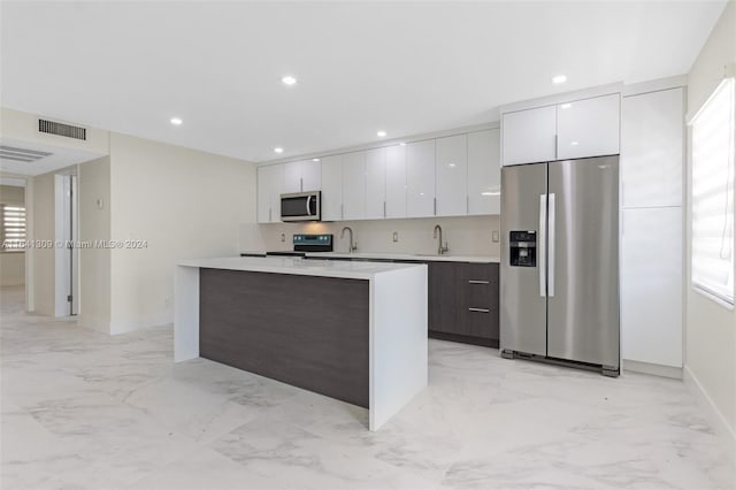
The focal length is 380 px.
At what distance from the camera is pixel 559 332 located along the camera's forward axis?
3.19 m

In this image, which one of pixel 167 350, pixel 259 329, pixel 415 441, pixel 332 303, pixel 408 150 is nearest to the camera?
pixel 415 441

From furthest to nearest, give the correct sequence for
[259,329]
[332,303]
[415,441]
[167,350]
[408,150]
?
[408,150] > [167,350] > [259,329] > [332,303] > [415,441]

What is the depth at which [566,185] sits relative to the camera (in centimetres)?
314

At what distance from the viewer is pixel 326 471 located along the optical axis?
1.75m

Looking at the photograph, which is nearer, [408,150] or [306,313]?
[306,313]

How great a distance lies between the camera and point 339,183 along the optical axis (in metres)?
5.13

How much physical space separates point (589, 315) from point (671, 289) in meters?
0.62

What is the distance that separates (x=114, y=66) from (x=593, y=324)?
4110 millimetres

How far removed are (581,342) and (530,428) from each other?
4.20 ft

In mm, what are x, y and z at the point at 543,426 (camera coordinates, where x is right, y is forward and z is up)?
(1014, 2184, -1048)

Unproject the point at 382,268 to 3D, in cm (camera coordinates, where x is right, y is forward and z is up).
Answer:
(9, 248, -15)

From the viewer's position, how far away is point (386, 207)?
473 centimetres

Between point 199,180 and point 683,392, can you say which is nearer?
point 683,392

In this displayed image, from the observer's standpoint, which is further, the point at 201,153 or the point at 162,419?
the point at 201,153

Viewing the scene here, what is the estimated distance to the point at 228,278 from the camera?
324 cm

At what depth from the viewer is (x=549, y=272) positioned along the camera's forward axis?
3217mm

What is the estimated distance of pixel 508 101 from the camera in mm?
3363

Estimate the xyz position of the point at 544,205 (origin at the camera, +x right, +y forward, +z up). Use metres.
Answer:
(1.51, 3.23, 0.34)

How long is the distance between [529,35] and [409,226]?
9.36 feet

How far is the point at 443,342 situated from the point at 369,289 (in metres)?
2.21

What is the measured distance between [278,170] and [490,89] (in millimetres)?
3591

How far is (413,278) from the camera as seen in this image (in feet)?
8.47
